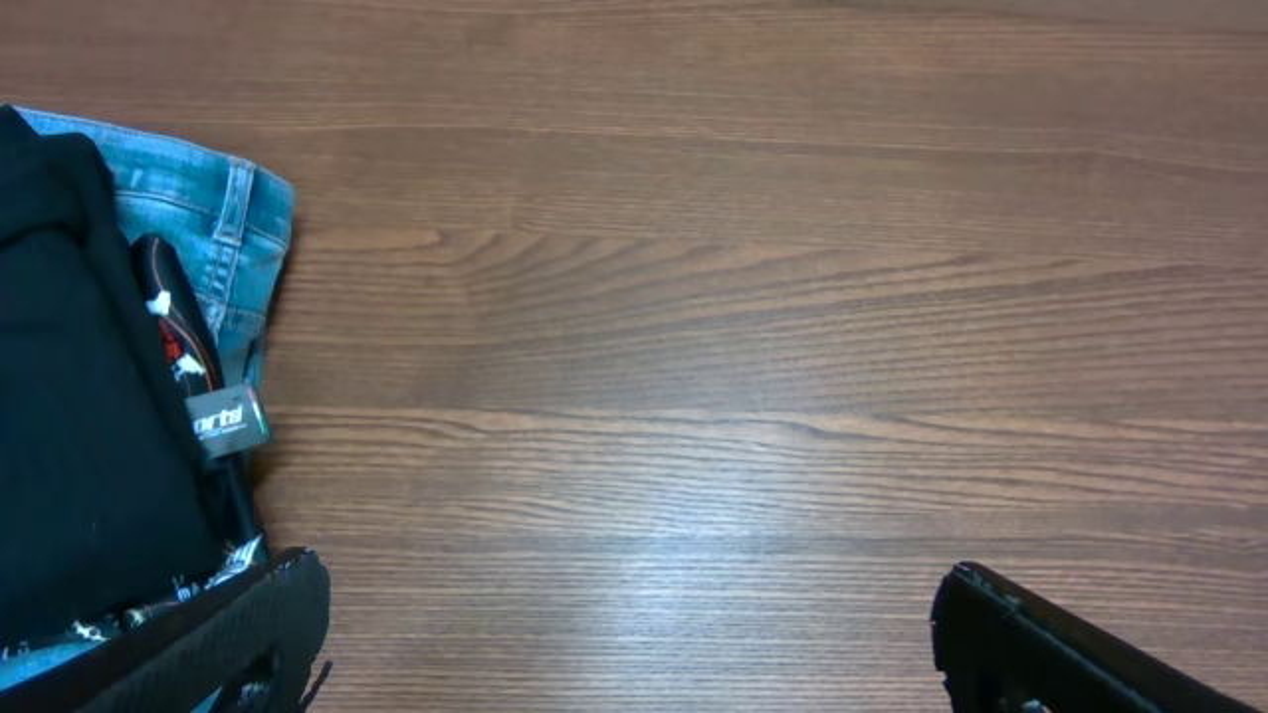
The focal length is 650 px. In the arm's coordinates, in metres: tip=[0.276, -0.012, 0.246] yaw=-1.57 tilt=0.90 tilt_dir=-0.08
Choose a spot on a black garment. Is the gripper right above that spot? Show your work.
Black garment: pixel (104, 523)
Spot straight below the gripper: (583, 638)
Gap right in the picture ≈ -0.179 m
Gap up in the picture ≈ 0.033 m
Picture right, in the arm's axes = (cos(yaw), sin(yaw)) = (cos(-1.57), sin(-1.57)) = (0.001, -1.000)
Picture up, in the arm's axes = (-sin(yaw), cos(yaw)) = (1.000, 0.001)
Move = gap right * picture right + gap up * picture up = -0.179 * (0.001, -1.000) + 0.033 * (1.000, 0.001) = (0.033, 0.179) m
Goal = tip + move = (0.276, -0.012) + (0.033, 0.179) = (0.309, 0.167) m
Length of the move = sqrt(0.033^2 + 0.179^2) = 0.182 m
Lined up (within 0.02 m)? 0.182 >= 0.02, so no
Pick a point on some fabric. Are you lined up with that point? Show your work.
Fabric: pixel (195, 197)
Spot straight below the gripper: (583, 638)
Gap right in the picture ≈ -0.212 m
Gap up in the picture ≈ 0.205 m
Picture right, in the arm's axes = (cos(yaw), sin(yaw)) = (cos(-1.57), sin(-1.57)) = (0.001, -1.000)
Picture up, in the arm's axes = (-sin(yaw), cos(yaw)) = (1.000, 0.001)
Move = gap right * picture right + gap up * picture up = -0.212 * (0.001, -1.000) + 0.205 * (1.000, 0.001) = (0.205, 0.212) m
Goal = tip + move = (0.276, -0.012) + (0.205, 0.212) = (0.481, 0.200) m
Length of the move = sqrt(0.205^2 + 0.212^2) = 0.295 m
Lined up (within 0.02 m)? 0.295 >= 0.02, so no
